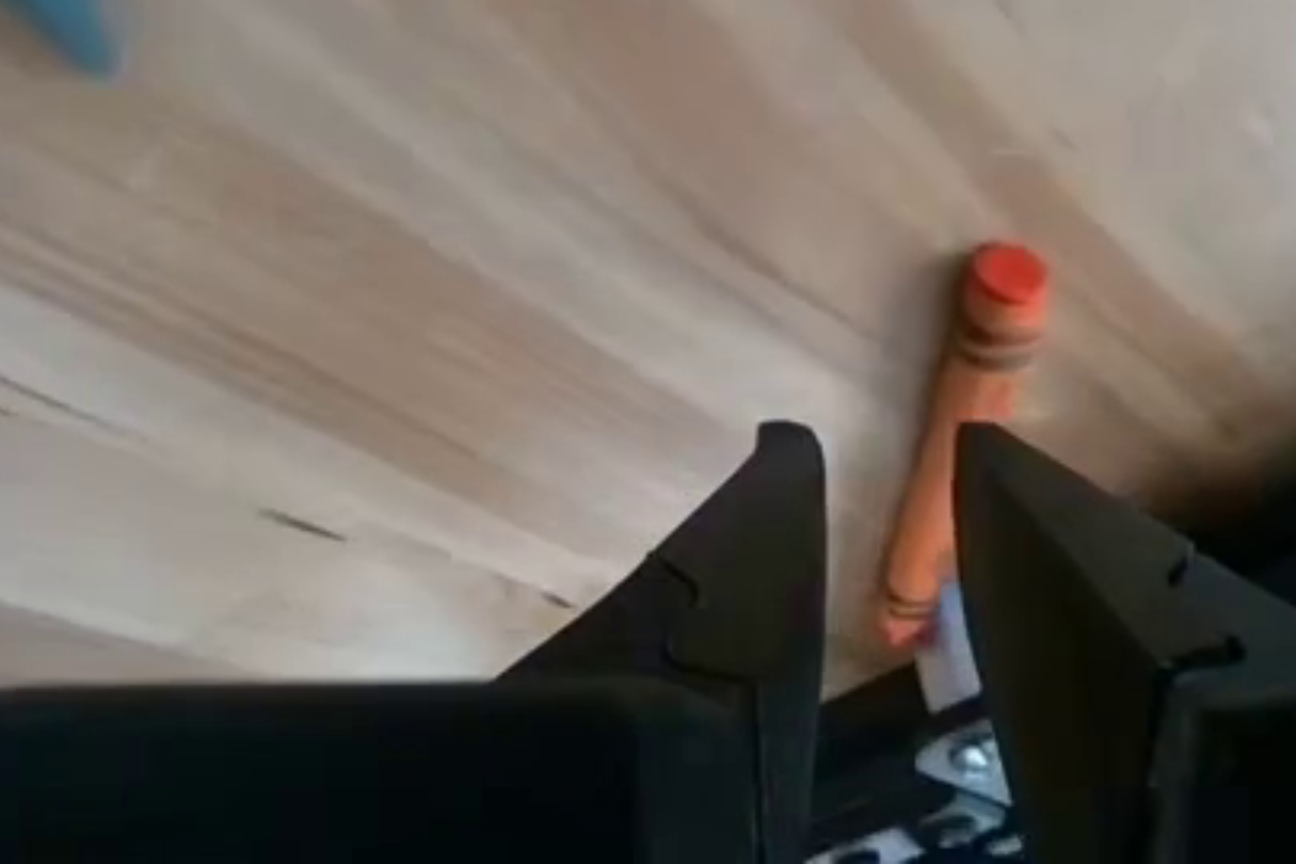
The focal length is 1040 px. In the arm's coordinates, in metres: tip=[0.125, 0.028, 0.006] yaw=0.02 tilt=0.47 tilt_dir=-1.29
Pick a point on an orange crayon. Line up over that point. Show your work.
Orange crayon: pixel (1003, 299)
Going straight down, the gripper lands at: (876, 324)
Gap right in the picture ≈ 0.013 m
Gap up in the picture ≈ 0.006 m
Picture right, in the arm's axes = (cos(yaw), sin(yaw)) = (cos(0.02), sin(0.02)) = (1.000, 0.020)
Picture up, in the arm's axes = (-sin(yaw), cos(yaw)) = (-0.020, 1.000)
Move = gap right · picture right + gap up · picture up = 0.013 · (1.000, 0.020) + 0.006 · (-0.020, 1.000) = (0.013, 0.006) m
Target = tip + move = (0.125, 0.028) + (0.013, 0.006) = (0.138, 0.034) m
Distance to move = √(0.013² + 0.006²) = 0.014 m
Already lined up (within 0.02 m)? 0.014 < 0.02, so yes
